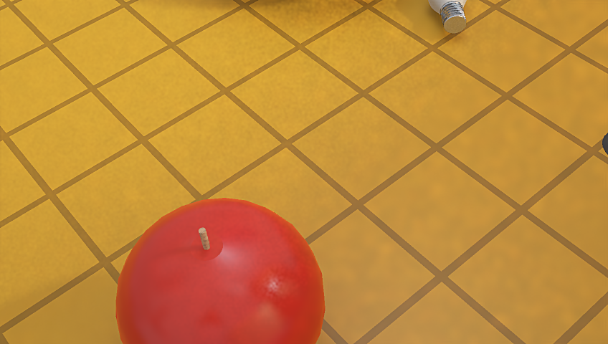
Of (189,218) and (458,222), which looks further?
(458,222)

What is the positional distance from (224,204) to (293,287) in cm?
4.4

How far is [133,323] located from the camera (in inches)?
10.42

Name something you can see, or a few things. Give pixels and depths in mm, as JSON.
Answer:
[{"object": "bulb", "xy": [450, 13], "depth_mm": 433}]

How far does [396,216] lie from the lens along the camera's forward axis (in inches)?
14.27

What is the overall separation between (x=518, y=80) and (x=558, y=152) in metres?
0.06

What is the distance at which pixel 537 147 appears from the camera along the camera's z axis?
386mm

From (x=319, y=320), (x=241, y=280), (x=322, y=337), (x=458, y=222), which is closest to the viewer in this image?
(x=241, y=280)

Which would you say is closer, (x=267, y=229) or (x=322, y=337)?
(x=267, y=229)

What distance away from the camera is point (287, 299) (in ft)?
0.87

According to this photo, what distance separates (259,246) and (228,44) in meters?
0.22

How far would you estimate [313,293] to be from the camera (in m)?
0.28

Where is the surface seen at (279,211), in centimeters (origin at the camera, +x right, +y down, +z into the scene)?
(-1.2, 2.0, 36.9)

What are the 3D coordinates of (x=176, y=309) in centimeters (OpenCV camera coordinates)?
(-4.5, 4.8, 25.6)

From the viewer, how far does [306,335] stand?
0.893 ft

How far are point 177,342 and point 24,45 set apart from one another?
286mm

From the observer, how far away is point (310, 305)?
0.27 meters

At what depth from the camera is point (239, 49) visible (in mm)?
451
